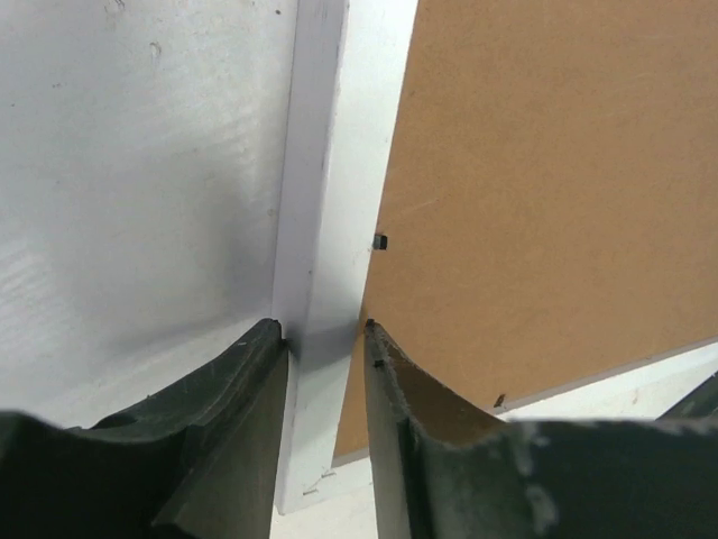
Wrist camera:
Prompt: Depth reading at the brown board at 596,168?
Response: Approx. 17.8cm

